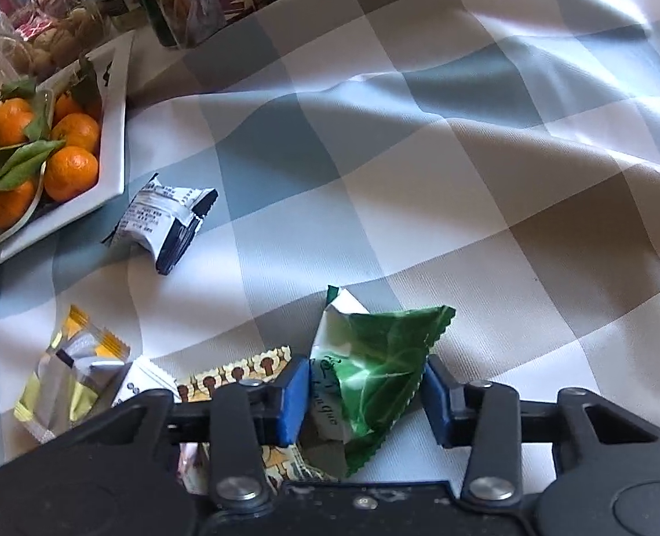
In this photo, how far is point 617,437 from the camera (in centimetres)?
6.7

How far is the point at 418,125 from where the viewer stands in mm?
202

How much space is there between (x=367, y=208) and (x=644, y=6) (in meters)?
0.266

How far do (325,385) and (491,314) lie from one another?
0.083 metres

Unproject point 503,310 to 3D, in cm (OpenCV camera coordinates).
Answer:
(7.3, 1.8, 17.4)

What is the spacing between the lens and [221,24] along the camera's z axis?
0.255 metres

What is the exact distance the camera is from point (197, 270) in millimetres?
211

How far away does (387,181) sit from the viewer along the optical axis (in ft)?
0.691

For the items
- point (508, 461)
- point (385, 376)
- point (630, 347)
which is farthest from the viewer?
point (630, 347)

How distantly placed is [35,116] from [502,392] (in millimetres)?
321

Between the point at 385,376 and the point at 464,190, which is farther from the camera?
the point at 464,190

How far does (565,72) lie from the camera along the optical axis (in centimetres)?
20.5

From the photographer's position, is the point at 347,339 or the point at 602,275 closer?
the point at 347,339

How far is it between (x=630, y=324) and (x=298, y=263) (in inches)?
6.14

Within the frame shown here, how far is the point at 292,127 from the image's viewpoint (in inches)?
9.08

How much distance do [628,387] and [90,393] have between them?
24.4 centimetres

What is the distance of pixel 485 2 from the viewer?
0.744 ft

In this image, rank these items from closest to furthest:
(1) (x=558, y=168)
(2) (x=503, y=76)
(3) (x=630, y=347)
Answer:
(3) (x=630, y=347) < (1) (x=558, y=168) < (2) (x=503, y=76)

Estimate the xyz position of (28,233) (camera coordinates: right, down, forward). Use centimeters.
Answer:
(-19.7, -2.1, 23.1)

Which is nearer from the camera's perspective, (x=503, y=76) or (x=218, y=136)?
(x=503, y=76)

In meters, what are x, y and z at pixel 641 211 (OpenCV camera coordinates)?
(0.145, -0.026, 0.163)

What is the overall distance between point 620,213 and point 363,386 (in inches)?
5.71

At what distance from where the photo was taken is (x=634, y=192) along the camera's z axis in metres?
0.164
